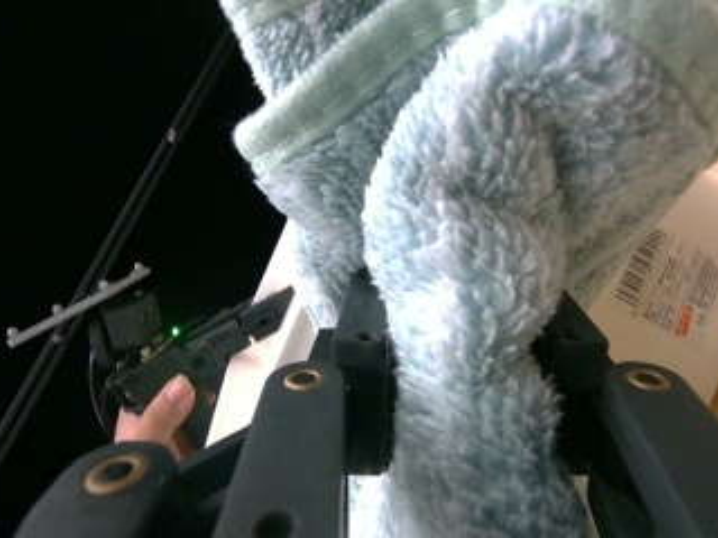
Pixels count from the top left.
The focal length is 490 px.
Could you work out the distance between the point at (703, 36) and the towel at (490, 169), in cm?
3.3 cm.

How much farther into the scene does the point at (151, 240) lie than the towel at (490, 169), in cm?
126.7 cm.

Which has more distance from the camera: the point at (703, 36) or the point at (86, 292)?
The point at (86, 292).

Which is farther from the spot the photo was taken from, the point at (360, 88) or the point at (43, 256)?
The point at (43, 256).

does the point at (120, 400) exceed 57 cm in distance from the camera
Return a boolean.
False

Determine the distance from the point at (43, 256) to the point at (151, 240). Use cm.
23.5 cm.

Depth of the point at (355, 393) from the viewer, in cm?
7.5 cm.

